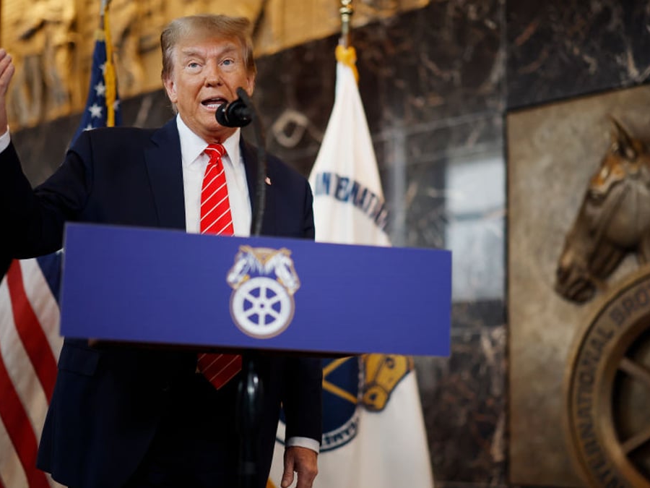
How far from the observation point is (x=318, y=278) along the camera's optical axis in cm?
172

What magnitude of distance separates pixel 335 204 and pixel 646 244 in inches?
55.2

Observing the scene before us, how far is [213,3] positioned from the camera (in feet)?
23.2

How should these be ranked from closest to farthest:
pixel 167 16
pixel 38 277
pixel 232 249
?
pixel 232 249, pixel 38 277, pixel 167 16

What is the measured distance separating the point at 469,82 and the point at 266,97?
1607mm

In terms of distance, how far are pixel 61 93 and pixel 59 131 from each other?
1.10ft

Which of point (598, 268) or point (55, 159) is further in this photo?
point (55, 159)

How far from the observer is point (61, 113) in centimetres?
822

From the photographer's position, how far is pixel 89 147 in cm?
228

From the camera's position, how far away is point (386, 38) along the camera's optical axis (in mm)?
5735

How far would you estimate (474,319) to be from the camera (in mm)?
5052

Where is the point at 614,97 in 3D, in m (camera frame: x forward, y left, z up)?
(4.65, -1.35, 0.68)

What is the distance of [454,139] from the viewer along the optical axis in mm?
5281

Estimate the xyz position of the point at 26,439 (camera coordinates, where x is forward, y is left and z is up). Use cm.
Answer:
(381, 115, -75)

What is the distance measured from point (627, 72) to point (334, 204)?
4.97ft

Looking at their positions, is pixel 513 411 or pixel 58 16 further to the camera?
pixel 58 16

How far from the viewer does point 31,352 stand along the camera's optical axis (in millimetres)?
3920

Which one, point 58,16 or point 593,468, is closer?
point 593,468

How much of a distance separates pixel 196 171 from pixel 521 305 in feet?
9.40

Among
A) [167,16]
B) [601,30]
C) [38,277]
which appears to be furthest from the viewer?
[167,16]

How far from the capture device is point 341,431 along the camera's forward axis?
4.07 metres

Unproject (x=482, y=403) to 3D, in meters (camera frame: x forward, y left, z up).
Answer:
(4.95, -0.78, -0.79)

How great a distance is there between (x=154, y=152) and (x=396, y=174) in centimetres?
330
